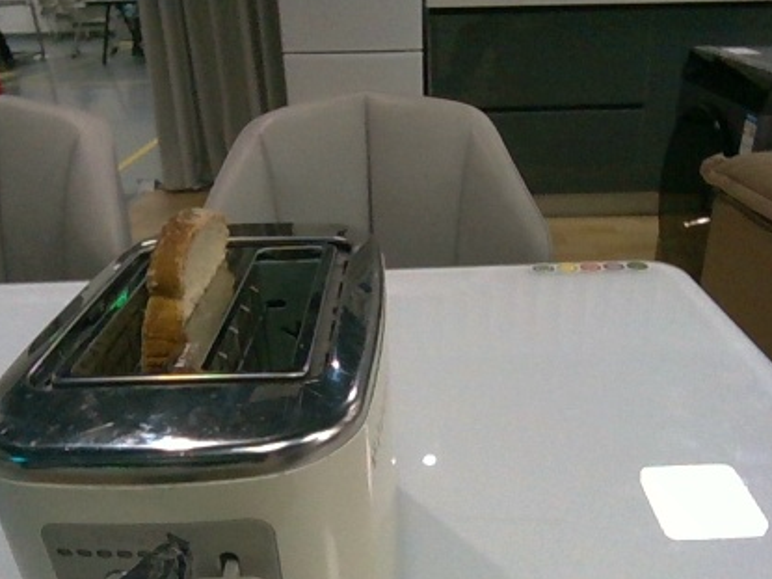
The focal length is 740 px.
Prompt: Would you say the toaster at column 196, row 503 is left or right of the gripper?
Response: Left.

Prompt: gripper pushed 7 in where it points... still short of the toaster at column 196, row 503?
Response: Nope.

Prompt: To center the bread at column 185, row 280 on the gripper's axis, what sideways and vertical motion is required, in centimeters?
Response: Left 10.5 cm and down 5.5 cm.

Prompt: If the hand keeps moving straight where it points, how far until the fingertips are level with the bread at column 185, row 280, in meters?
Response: Around 0.229 m.

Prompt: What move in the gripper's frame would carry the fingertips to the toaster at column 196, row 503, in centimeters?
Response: Left 7.8 cm, down 9.2 cm and forward 12.0 cm.

